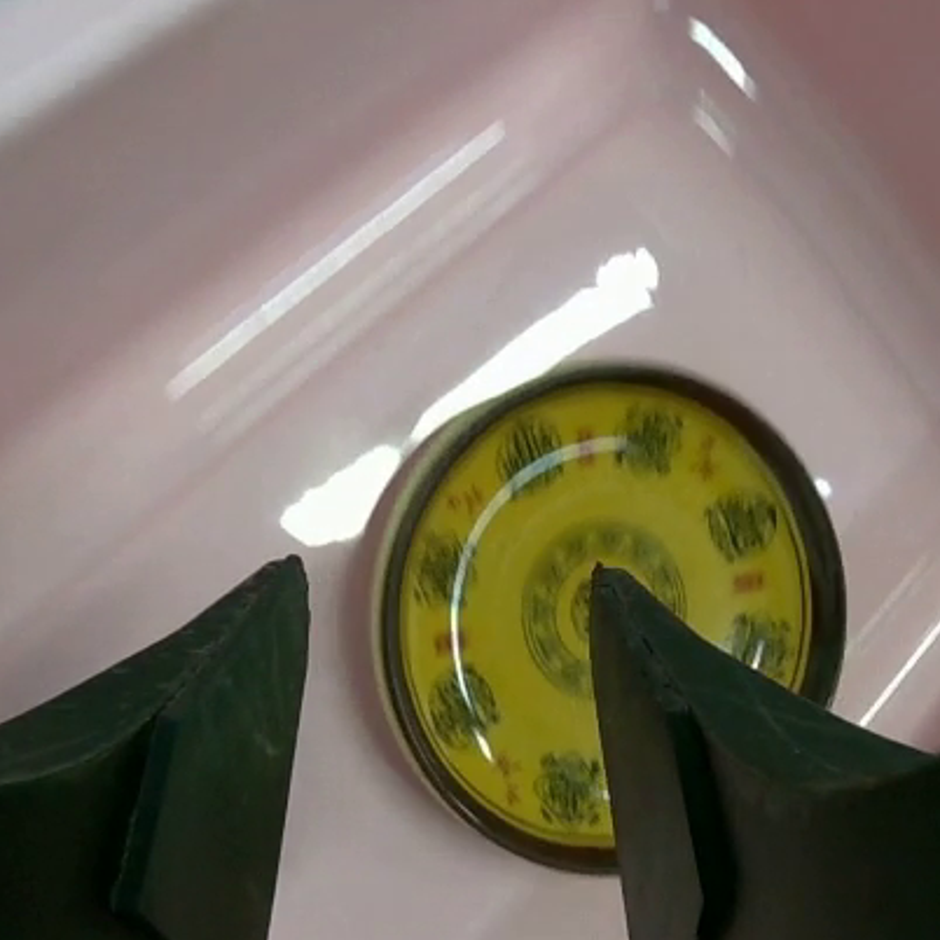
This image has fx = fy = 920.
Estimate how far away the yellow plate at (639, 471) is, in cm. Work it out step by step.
True span ≈ 14.8 cm
Edge pixels: (404, 743), (787, 447)
Span in pixels = √((787 − 404)² + (743 − 447)²) = 484 px
Depth = focal length × true span / span in pixels = 920 × 14.8 / 484 = 28.1 cm
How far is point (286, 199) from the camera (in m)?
0.250
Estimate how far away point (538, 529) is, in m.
0.269
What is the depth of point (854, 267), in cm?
32.9
